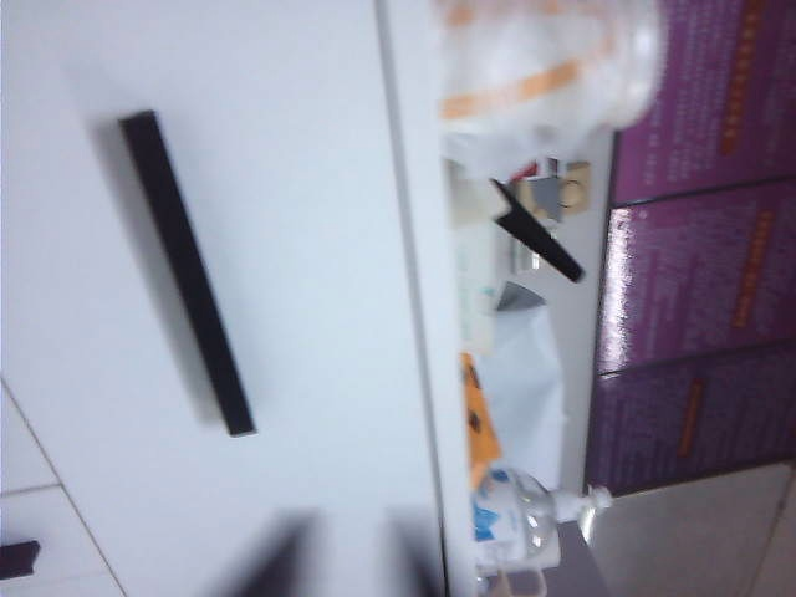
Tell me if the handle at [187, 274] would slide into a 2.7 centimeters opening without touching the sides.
yes
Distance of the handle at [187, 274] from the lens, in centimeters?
~23.3 centimeters
